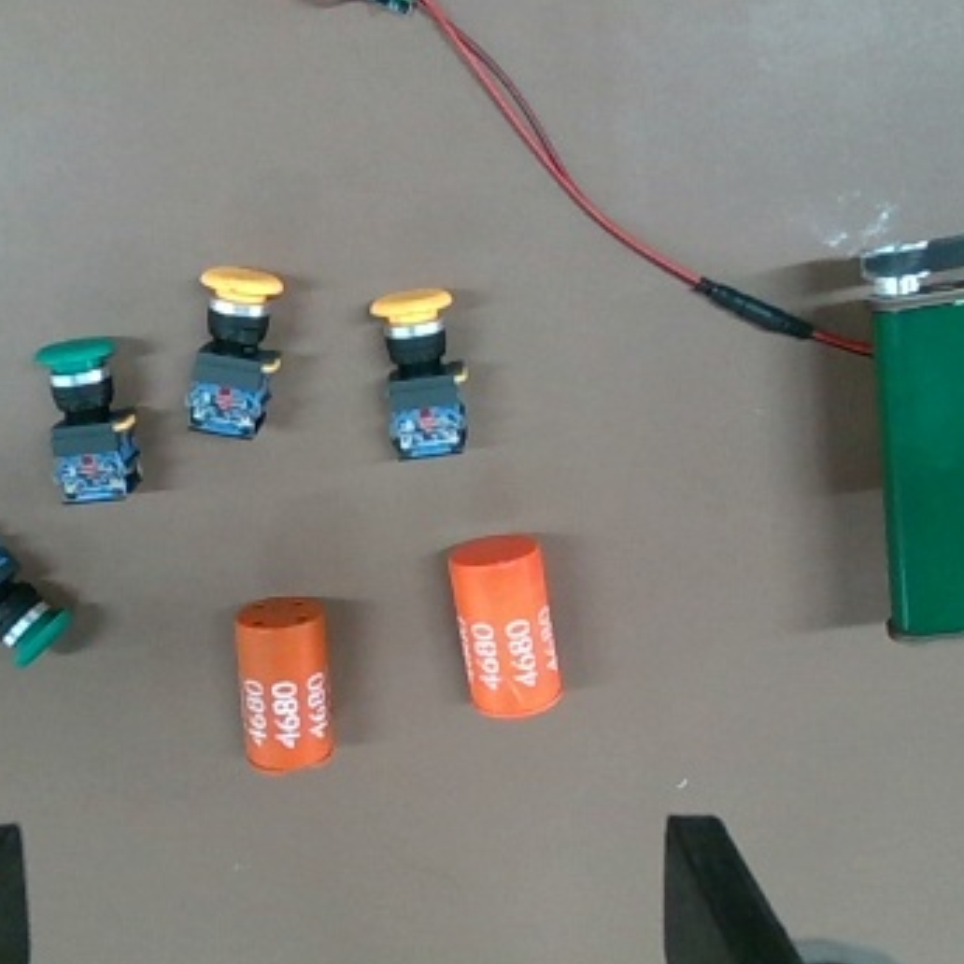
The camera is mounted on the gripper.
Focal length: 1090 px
**Question:** How much more forward travel do the fingers need to be level with the orange cylinder near (284, 668)? Use cm.
**Answer:** 36.5 cm

**Question:** What's the horizontal offset of the orange cylinder near (284, 668) from the tool tip in this view? Use cm.
**Answer:** Left by 5.8 cm

